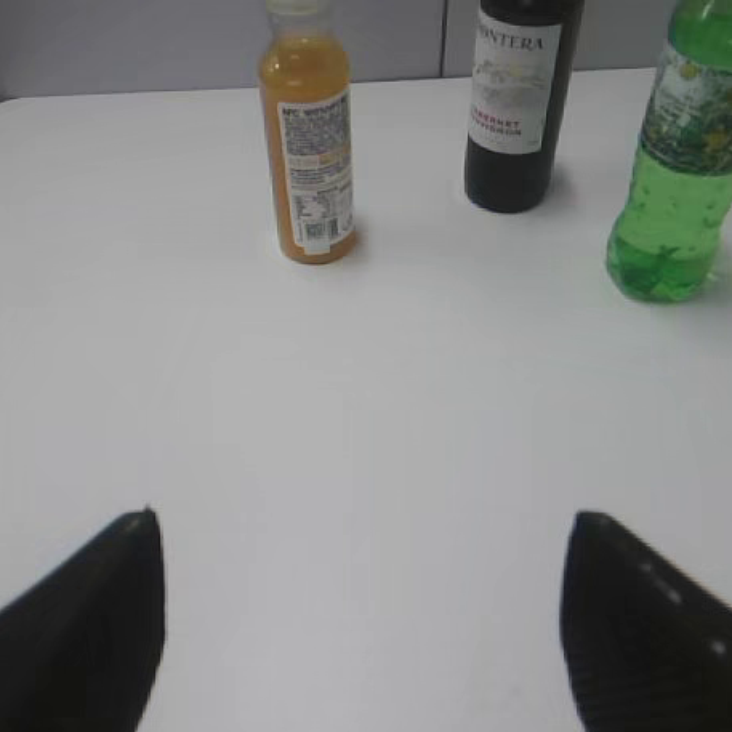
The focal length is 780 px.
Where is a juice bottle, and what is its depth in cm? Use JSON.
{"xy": [308, 144], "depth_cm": 46.6}
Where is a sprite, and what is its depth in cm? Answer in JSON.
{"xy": [695, 160], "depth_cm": 41.3}
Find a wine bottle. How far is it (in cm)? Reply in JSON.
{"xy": [522, 104], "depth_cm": 49.7}
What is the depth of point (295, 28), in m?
0.429
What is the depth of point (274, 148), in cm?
47.6
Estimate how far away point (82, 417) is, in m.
0.445
